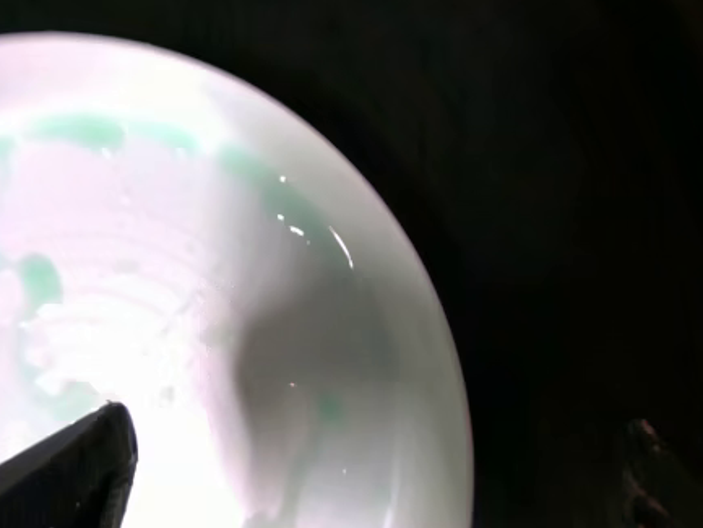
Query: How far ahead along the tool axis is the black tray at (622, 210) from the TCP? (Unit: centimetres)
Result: The black tray at (622, 210) is 5.6 centimetres ahead.
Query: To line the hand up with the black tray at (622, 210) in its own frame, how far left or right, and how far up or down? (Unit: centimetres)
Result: Move the gripper 6.8 centimetres right and 2.6 centimetres up.
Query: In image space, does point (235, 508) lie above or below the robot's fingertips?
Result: Point (235, 508) appears below the robot's fingertips in the photo.
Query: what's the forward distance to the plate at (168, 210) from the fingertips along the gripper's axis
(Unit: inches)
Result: 2.0 inches along the approach axis.
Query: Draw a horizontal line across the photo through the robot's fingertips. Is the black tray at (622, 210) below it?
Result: No.
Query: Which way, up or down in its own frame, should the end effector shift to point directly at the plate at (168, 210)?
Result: In the gripper's own frame, pointing straight at the plate at (168, 210) requires the gripper to move up.
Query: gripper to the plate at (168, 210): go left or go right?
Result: It's left for the plate at (168, 210).
